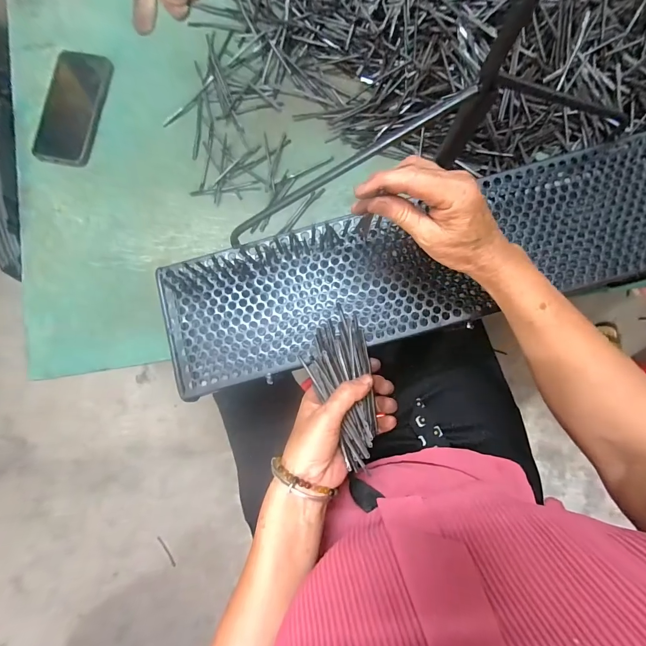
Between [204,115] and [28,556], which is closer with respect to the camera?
[204,115]

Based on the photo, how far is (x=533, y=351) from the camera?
295 millimetres

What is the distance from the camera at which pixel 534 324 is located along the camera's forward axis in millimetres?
280

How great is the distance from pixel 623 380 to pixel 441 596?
21.2 cm

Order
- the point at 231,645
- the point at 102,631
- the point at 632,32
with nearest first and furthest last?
the point at 231,645, the point at 632,32, the point at 102,631

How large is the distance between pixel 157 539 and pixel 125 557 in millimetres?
113

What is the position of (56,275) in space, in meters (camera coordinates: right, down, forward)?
(-0.360, -0.064, 0.457)

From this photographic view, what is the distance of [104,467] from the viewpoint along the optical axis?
101.1 cm

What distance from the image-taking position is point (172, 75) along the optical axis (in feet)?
1.581

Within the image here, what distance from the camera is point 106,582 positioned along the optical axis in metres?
1.011

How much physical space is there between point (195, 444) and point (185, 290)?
805 mm

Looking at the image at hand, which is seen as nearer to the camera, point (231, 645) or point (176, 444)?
point (231, 645)

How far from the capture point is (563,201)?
35.3 cm

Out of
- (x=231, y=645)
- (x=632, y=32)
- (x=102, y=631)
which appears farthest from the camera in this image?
(x=102, y=631)

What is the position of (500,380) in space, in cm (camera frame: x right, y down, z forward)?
(24.9, 8.2, 47.5)

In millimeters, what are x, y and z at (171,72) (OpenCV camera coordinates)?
(-216, -358, 483)

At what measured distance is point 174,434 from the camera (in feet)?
3.357

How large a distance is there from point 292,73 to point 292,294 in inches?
13.62

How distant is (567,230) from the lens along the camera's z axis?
0.351 meters

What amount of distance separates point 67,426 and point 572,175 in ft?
4.387

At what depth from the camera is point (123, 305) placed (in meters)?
0.452

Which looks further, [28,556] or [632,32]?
[28,556]

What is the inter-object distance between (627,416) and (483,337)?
22.3cm
